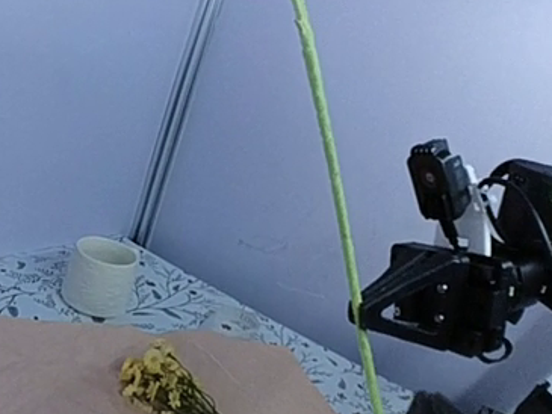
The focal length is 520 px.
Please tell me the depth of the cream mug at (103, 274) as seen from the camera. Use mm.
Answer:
656 millimetres
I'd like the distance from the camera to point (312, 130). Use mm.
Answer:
883 millimetres
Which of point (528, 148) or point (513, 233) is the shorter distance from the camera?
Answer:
Point (513, 233)
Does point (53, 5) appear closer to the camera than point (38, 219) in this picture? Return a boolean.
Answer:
True
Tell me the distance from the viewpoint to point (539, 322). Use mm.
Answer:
762 millimetres
